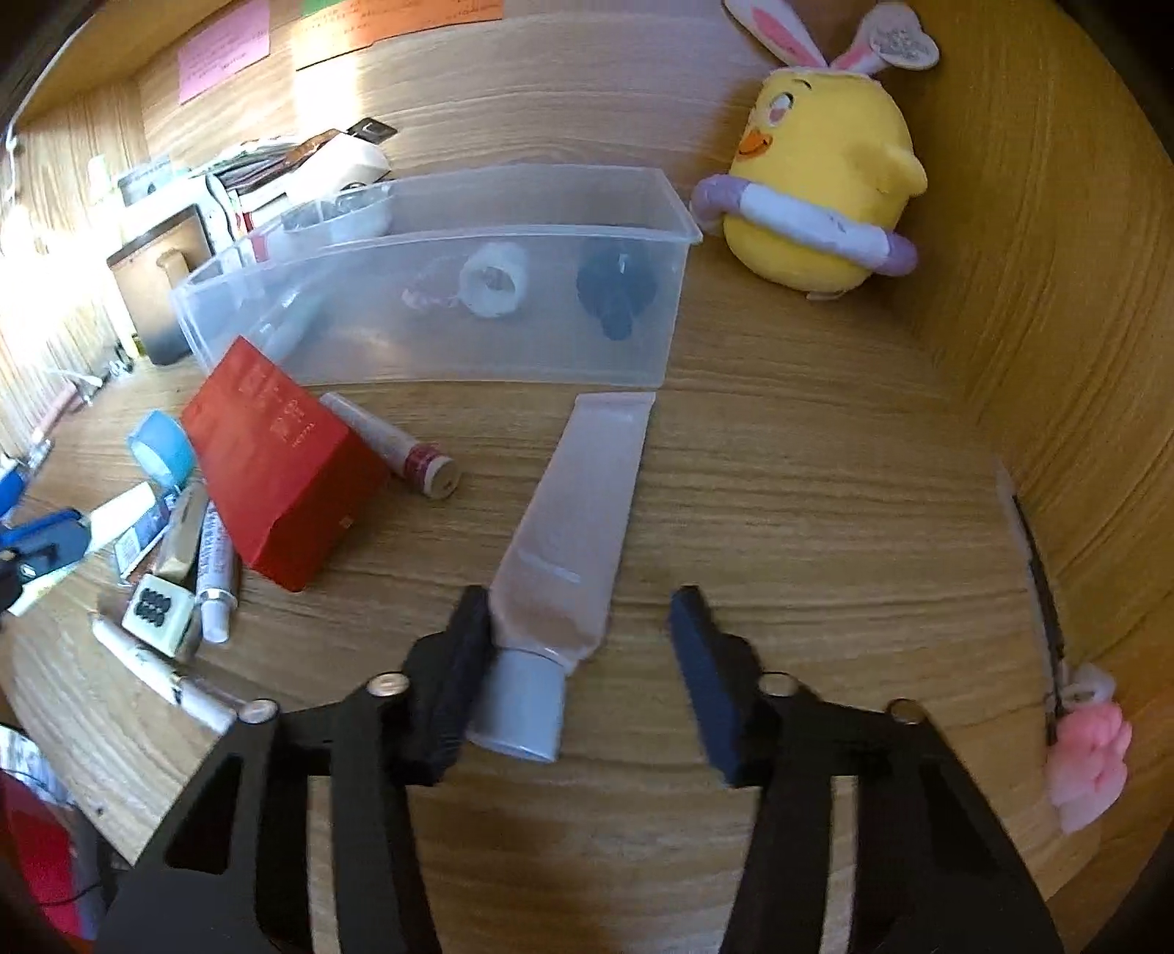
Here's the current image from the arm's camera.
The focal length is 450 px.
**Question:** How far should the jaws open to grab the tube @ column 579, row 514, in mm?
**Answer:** around 33 millimeters

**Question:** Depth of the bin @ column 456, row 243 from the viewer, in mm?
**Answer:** around 144 millimeters

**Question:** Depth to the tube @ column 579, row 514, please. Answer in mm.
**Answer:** around 144 millimeters

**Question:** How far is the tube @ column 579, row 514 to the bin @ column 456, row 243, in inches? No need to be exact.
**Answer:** around 4 inches

